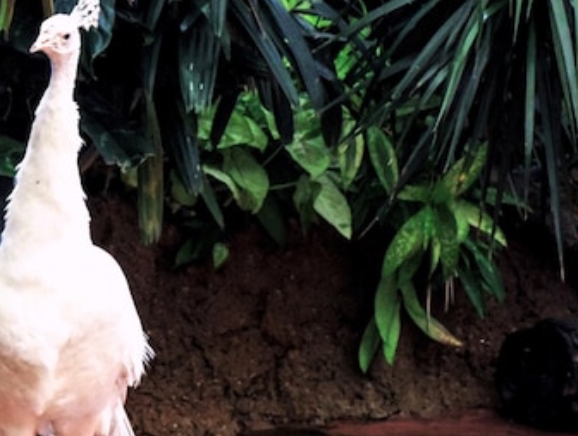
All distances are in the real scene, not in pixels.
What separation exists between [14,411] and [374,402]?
7.69 metres

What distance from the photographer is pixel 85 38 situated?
1332cm

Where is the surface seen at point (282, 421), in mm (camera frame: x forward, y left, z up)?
(17441, 29, -994)

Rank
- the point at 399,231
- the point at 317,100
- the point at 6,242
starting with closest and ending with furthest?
the point at 6,242
the point at 317,100
the point at 399,231

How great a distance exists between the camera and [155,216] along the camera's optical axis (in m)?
14.6

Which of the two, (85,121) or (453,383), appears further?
(453,383)

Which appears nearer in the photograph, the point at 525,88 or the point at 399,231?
the point at 525,88

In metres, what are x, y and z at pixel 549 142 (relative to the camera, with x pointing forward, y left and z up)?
(14.20, -1.04, 0.30)

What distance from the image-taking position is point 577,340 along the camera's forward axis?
16637 mm

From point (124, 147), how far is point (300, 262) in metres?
4.14

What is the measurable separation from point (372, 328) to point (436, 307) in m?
0.70

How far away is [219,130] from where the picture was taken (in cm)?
1497

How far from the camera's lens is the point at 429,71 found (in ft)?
45.4

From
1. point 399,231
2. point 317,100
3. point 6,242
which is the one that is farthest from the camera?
point 399,231

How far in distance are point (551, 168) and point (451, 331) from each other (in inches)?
180

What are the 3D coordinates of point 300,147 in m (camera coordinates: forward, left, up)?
(16.98, -0.05, 0.34)

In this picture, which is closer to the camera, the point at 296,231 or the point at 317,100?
the point at 317,100

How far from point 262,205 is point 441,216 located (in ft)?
2.87

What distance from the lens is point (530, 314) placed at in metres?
18.9

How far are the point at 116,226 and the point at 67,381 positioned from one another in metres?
6.95

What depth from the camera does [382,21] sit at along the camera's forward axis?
1524cm

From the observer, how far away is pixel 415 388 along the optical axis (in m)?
18.1

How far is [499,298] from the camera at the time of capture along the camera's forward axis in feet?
59.3
